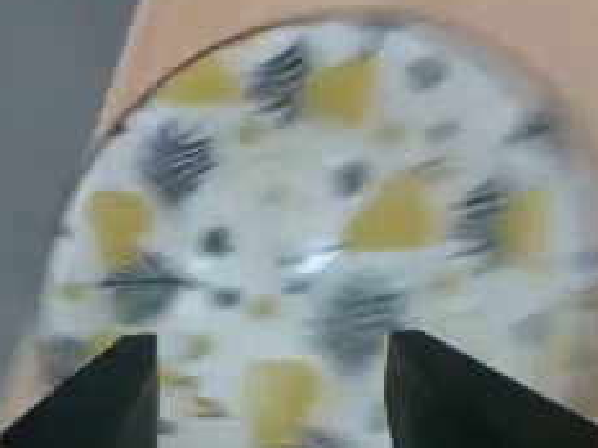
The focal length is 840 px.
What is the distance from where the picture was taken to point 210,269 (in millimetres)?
226

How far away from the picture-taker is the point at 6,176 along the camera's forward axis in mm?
1438

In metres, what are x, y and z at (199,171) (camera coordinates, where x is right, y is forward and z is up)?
(-0.027, 0.222, 0.014)

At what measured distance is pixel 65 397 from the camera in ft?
0.27

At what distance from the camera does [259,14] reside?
11.68 inches

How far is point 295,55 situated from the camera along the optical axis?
0.21 meters

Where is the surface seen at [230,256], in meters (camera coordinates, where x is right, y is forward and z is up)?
(-0.019, 0.226, -0.009)

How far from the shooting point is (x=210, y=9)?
304 mm

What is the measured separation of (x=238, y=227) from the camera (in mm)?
226

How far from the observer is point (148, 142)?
21.9cm

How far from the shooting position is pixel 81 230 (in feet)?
0.71

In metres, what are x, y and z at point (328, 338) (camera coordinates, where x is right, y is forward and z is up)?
(0.007, 0.221, -0.030)
